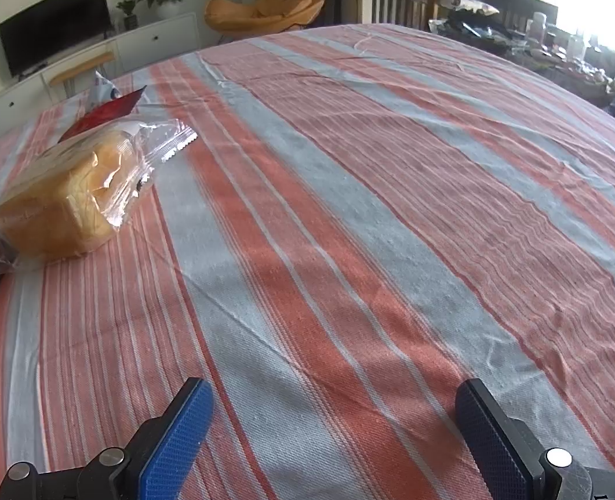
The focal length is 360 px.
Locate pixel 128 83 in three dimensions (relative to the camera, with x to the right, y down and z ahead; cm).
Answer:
(-25.4, -24.1, 42.4)

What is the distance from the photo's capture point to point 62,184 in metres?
0.149

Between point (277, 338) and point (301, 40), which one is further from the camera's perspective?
point (301, 40)

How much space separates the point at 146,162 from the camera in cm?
18.6

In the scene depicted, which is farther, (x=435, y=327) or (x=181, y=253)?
(x=181, y=253)

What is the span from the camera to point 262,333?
13.5cm

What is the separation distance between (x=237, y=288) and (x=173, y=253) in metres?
0.044

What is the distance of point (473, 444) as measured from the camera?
0.284ft

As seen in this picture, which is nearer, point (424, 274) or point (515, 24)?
point (424, 274)

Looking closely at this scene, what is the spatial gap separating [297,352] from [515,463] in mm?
85

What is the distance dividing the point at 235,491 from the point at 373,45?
21.22 inches

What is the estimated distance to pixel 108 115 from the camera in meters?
0.212

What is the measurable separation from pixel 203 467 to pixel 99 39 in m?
2.989

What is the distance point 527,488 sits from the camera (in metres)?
0.053

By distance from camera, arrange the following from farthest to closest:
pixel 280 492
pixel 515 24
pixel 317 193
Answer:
pixel 515 24 → pixel 317 193 → pixel 280 492

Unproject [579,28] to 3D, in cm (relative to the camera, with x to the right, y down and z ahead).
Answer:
(64.3, -57.4, 55.8)

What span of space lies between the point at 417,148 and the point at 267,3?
7.276 ft

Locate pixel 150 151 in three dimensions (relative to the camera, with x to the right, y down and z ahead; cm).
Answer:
(-9.1, -5.8, 18.8)

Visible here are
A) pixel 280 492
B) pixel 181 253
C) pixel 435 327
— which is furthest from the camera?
pixel 181 253

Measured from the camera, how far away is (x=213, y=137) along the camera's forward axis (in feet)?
0.843

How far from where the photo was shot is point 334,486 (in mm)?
92

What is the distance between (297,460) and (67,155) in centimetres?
19.2

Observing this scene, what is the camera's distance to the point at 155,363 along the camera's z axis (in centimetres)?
12.7
